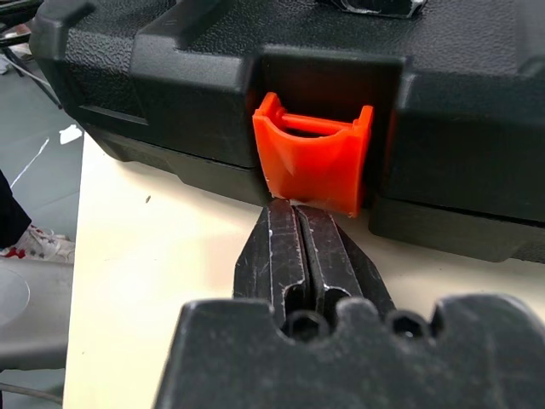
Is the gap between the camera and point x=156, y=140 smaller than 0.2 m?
Yes
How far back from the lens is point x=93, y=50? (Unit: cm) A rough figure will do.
9 cm
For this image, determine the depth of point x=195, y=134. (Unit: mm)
94 mm
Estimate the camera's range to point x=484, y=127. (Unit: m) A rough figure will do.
0.06 m
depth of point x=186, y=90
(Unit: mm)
83 mm
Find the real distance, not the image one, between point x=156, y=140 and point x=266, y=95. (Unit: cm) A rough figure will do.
4 cm
